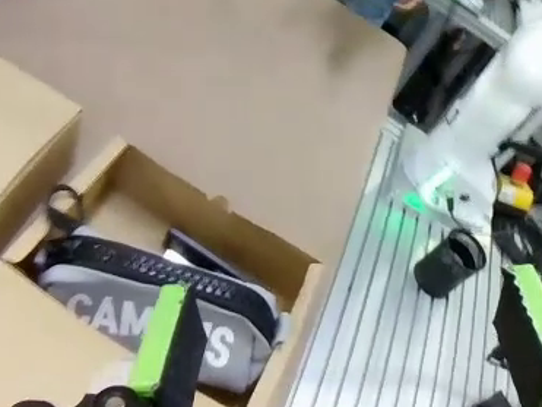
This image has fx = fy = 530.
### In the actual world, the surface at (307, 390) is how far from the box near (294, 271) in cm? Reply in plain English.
~23.2 centimetres

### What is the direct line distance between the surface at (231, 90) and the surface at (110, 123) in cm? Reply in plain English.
I'd say 19.6 centimetres.

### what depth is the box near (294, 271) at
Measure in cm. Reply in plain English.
About 54.0 centimetres.

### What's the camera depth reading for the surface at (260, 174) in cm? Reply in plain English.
Maybe 67.6 centimetres.

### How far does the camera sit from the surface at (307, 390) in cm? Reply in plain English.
Looks like 68.3 centimetres.

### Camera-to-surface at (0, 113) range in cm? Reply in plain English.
The depth is 45.2 centimetres.

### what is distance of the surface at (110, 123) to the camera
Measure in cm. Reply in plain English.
62.3 centimetres, roughly.

